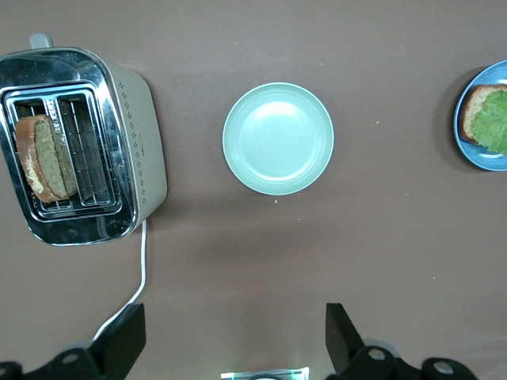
Q: What are the camera-frame x, y, z coordinates of the toaster, in cm? The axes are x right, y down, z forward.
A: (-19.3, -11.0, 37.1)
